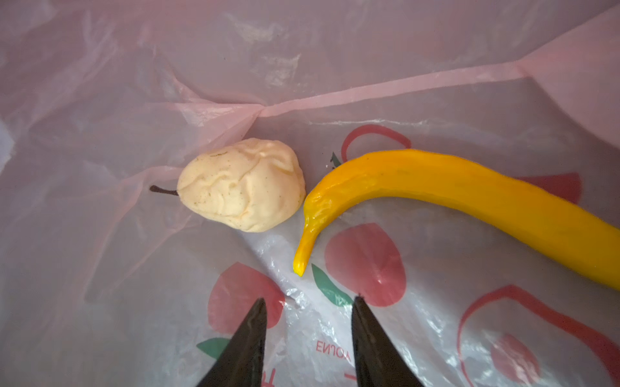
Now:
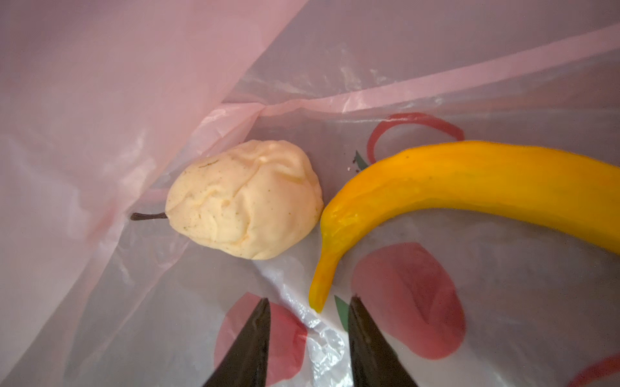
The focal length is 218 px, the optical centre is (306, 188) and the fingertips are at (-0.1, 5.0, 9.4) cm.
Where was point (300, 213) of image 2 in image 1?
[287, 197]
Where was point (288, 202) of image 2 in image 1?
[280, 188]
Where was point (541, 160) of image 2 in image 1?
[450, 163]
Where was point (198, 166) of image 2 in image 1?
[209, 155]
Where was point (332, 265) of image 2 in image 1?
[311, 240]
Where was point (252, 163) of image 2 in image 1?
[254, 156]
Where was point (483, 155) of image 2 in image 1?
[416, 159]
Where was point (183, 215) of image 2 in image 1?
[194, 193]
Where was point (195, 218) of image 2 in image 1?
[204, 196]
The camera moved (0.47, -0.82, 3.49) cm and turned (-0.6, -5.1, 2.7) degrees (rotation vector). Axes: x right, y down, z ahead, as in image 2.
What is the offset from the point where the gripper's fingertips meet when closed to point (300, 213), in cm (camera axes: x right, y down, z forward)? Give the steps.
In image 1: (287, 197)
Lens distortion: small
Without the rotation = (287, 197) rotated by (0.6, 5.1, -2.7) degrees = (307, 195)
Shift in y = 195 - 213 = -18 px
Pixels from centre = 195 - 188 = 7 px
Depth = (focal length × move down - pixels from centre × move ahead) / shift = (218 × (-0.82) - 7 × 3.49) / (-18) = (-178.76 - 24.43) / (-18) = -203.19 / (-18) = 11.3 cm
Right of the camera = (x - centre x) × depth / focal length = (300 - 306) × 11.3 / 218 = -0.3 cm
Down from the camera = (y - centre y) × depth / focal length = (213 - 188) × 11.3 / 218 = 1.3 cm
Offset = (right, down, depth) - fingertips = (-0.3, 1.3, 11.3) - (-0.1, 5.0, 9.4) = (-0.2, -3.7, 1.9) cm
If I closed now, would that point be between the fingertips? no
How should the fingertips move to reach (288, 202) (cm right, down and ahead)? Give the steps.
In image 1: (280, 188)
Lens distortion: small, but non-square pixels can throw off triangulation
Estimated depth ≈ 11.3 cm
Right of the camera = (x - centre x) × depth / focal length = (288 - 306) × 11.3 / 218 = -0.9 cm
Down from the camera = (y - centre y) × depth / focal length = (202 - 188) × 11.3 / 218 = 0.7 cm
Offset = (right, down, depth) - fingertips = (-0.9, 0.7, 11.3) - (-0.1, 5.0, 9.4) = (-0.8, -4.3, 1.9) cm
If I closed now, would that point be between the fingertips? no
